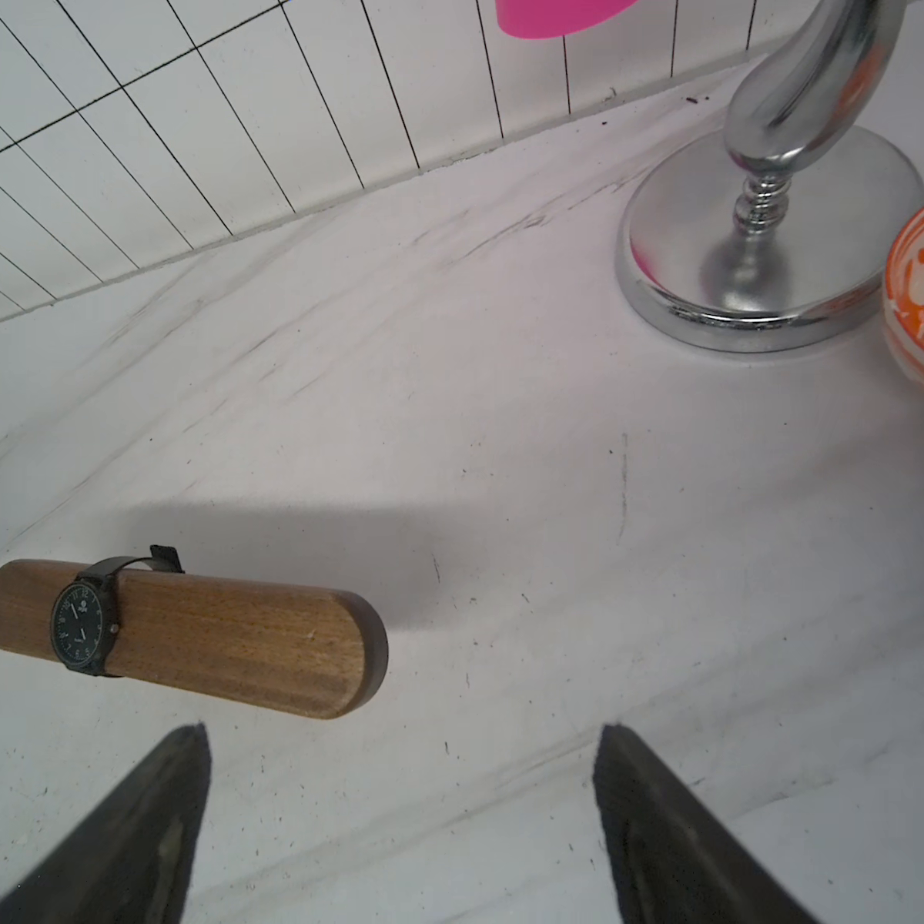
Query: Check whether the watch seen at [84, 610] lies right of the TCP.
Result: No
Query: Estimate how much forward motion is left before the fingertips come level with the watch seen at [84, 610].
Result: 143 mm in the pointing direction.
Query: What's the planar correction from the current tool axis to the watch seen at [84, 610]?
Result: It's 163 mm left and 96 mm down in the gripper's frame.
